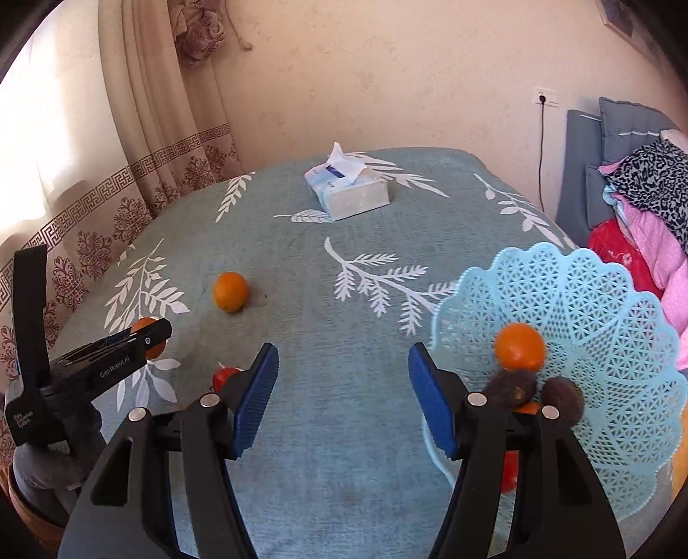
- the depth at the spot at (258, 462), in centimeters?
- about 14.8 cm
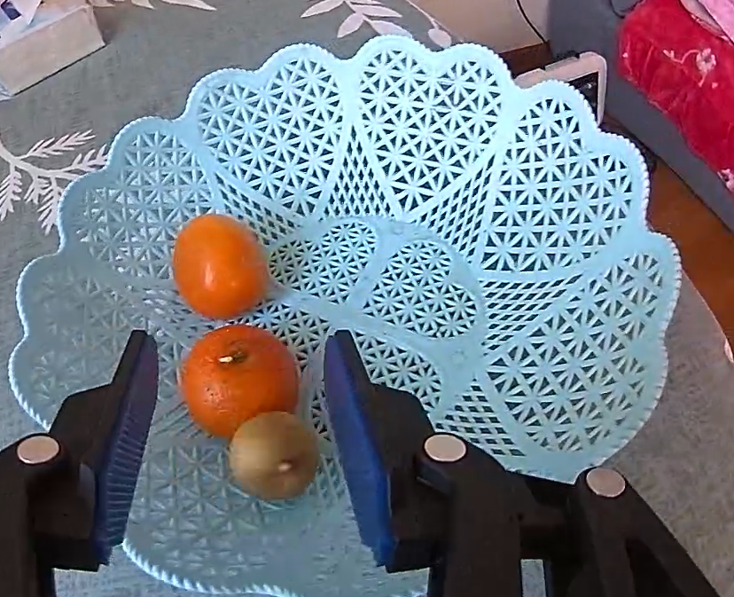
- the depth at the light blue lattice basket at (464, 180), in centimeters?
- about 22.3 cm
